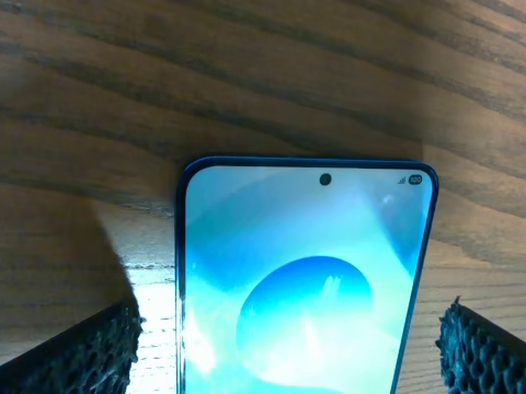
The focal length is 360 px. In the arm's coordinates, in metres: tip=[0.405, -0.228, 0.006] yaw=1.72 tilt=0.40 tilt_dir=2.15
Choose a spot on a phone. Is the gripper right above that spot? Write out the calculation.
Phone: at (304, 229)
Where the gripper would land: (279, 309)
Gap right in the image ~ 0.007 m
Gap up in the image ~ 0.023 m
Image right, in the arm's axes = (cos(yaw), sin(yaw)) = (cos(1.72), sin(1.72)) = (-0.149, 0.989)
Image up, in the arm's axes = (-sin(yaw), cos(yaw)) = (-0.989, -0.149)
Move = gap right * image right + gap up * image up = 0.007 * (-0.149, 0.989) + 0.023 * (-0.989, -0.149) = (-0.024, 0.003) m
Target = tip + move = (0.405, -0.228) + (-0.024, 0.003) = (0.381, -0.225) m
Length of the move = sqrt((-0.024)**2 + 0.003**2) = 0.024 m
Lined up (within 0.02 m)? 0.024 >= 0.02, so no
